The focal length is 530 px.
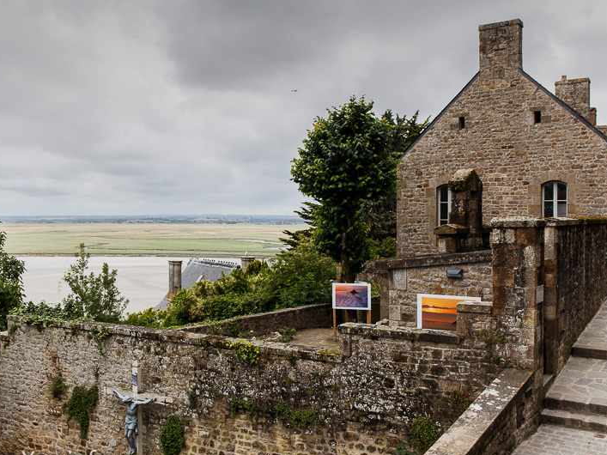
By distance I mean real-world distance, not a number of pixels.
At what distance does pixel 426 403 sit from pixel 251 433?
10.4 ft

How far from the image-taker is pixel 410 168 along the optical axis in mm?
21329

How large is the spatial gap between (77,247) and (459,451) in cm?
2181

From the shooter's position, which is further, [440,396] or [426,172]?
[426,172]

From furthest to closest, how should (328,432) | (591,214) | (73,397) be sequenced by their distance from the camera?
(591,214) → (73,397) → (328,432)

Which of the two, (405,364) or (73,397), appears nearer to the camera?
(405,364)

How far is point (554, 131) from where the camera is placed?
18.6 metres

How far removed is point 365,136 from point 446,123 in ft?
13.6

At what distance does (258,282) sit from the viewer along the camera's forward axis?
21711 mm

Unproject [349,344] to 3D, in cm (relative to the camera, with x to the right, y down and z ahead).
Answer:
(73, 187, 855)

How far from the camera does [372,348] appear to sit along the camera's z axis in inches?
329

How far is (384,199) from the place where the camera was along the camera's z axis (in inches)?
1186

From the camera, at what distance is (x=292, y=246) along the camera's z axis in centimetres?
3497

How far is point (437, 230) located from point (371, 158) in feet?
18.9

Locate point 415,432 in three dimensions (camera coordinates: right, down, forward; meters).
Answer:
(1.66, 3.05, 8.03)

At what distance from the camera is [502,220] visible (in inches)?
290

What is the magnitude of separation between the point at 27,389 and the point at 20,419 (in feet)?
2.86

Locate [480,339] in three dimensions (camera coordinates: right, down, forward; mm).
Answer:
(2453, 1559, 7547)

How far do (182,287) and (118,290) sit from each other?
22196mm

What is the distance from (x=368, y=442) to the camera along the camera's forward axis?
840 centimetres

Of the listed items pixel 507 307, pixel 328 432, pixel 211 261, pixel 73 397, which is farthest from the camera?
pixel 211 261

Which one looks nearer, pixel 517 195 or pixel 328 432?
pixel 328 432

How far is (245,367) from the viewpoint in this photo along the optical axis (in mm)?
9320
